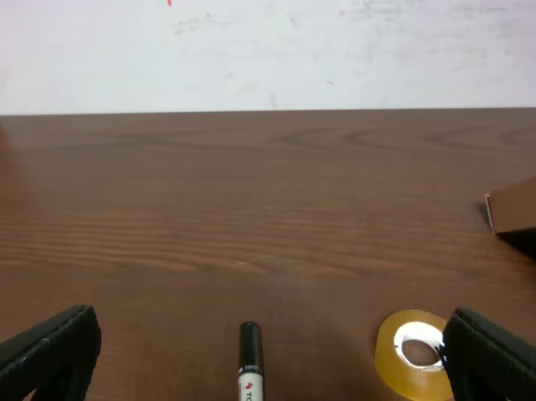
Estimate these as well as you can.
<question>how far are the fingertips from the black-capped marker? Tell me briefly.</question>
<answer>Something like 0.171 metres.</answer>
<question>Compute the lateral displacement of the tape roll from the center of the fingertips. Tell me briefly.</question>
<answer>About 0.090 metres right, I think.</answer>
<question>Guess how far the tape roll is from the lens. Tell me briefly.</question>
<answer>Approximately 0.218 metres.</answer>
